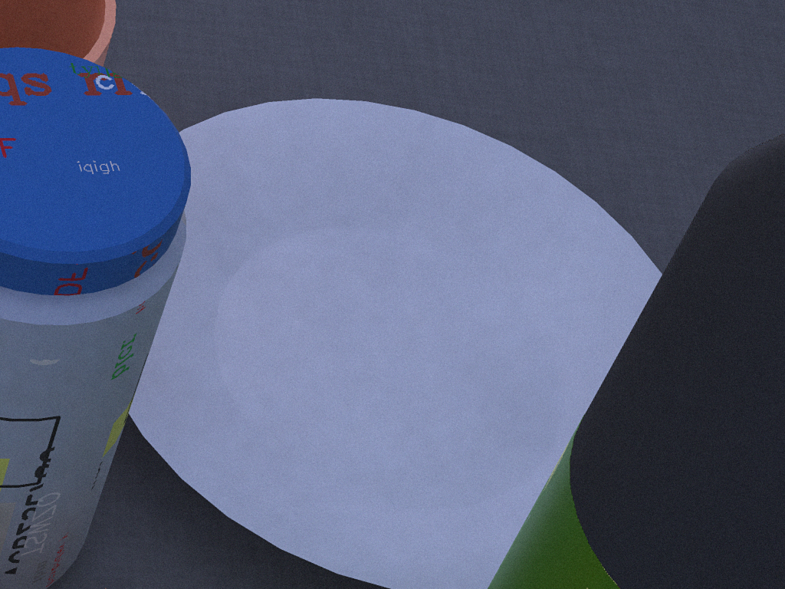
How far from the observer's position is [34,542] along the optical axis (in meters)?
0.63

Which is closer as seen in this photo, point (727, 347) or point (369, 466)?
point (727, 347)

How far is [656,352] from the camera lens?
495 millimetres

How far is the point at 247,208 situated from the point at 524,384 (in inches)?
4.12

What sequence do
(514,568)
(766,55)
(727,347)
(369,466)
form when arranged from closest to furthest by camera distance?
(727,347) < (514,568) < (369,466) < (766,55)

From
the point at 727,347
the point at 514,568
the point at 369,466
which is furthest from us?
the point at 369,466

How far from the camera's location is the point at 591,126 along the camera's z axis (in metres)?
0.86

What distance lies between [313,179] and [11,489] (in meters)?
0.21

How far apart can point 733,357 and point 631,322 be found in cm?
31.0

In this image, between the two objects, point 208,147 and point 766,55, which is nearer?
point 208,147

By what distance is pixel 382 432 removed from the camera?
73.2 cm

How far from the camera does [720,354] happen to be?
0.47m

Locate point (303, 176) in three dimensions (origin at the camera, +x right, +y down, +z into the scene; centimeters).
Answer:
(-2.9, -3.9, 78.5)

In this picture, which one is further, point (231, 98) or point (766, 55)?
point (766, 55)

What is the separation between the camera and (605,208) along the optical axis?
83.5 cm

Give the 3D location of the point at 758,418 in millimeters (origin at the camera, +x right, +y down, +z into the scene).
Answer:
(71, 24, 470)

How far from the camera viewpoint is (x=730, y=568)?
1.621ft

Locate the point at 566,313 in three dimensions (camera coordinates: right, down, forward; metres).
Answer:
(0.057, 0.006, 0.783)

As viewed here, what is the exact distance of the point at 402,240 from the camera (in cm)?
78.9

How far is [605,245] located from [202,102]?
14.3 centimetres

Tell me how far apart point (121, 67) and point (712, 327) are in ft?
1.25

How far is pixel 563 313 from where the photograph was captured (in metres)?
0.78

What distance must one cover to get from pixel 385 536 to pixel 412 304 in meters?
0.10
